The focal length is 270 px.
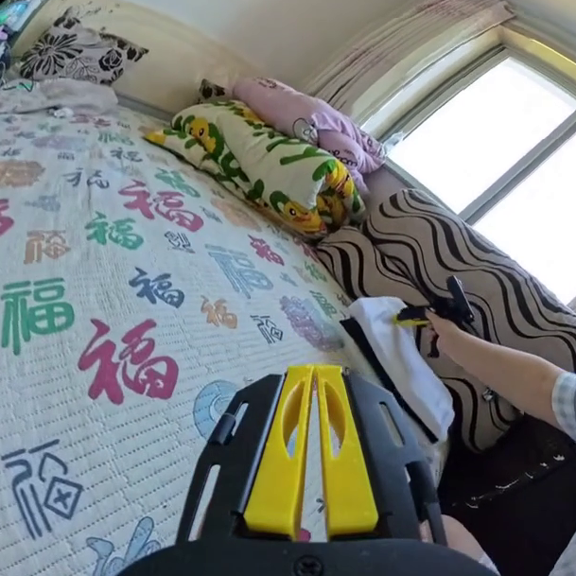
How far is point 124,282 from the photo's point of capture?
13.14 inches

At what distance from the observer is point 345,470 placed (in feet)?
0.199

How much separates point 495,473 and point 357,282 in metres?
0.777

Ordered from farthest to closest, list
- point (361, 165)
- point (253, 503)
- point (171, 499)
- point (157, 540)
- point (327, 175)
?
1. point (361, 165)
2. point (327, 175)
3. point (171, 499)
4. point (157, 540)
5. point (253, 503)

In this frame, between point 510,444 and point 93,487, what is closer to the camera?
point 93,487

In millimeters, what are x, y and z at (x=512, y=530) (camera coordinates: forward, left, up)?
(268, -494, -492)

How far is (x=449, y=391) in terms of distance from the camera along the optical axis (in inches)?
27.60

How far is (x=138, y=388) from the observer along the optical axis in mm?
237

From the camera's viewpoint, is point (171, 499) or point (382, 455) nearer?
point (382, 455)

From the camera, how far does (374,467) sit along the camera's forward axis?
60 millimetres

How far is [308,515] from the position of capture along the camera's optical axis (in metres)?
0.209

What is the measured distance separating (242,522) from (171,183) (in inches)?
32.16

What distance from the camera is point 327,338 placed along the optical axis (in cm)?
59.4

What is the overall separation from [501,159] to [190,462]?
1788mm

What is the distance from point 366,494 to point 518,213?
5.270ft

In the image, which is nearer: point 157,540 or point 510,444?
point 157,540

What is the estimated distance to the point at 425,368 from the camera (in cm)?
61.6

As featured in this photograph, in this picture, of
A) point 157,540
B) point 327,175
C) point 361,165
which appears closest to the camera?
point 157,540

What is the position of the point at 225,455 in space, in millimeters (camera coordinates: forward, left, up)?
(68, 20, -49)

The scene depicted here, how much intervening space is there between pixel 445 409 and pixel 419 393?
11.4 cm

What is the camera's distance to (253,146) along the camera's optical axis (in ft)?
3.168

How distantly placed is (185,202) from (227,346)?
46.3cm

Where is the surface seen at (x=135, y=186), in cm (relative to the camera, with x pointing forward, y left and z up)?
(56.9, 35.6, 25.5)
